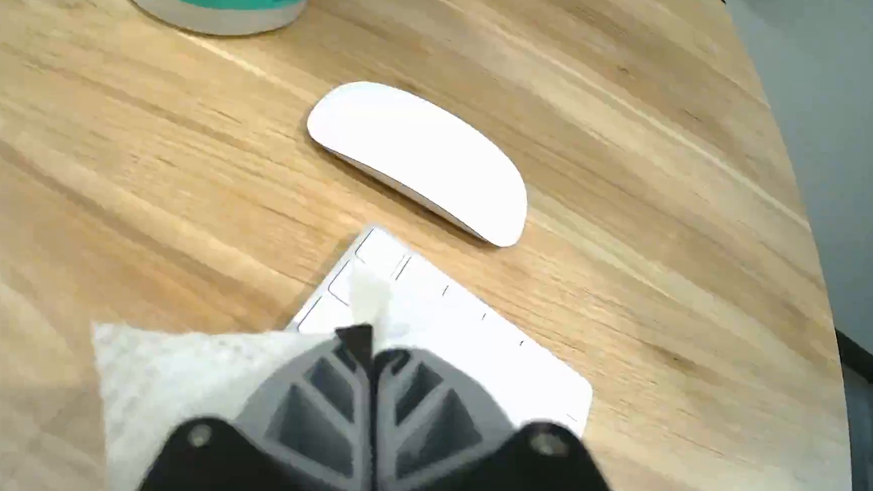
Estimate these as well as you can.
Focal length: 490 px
depth of the keyboard at (532,385) = 7 inches
camera-to-mouse distance = 9 inches
the mouse span = 4 inches
the keyboard at (532,385) / the mouse at (385,130) distance = 5 inches
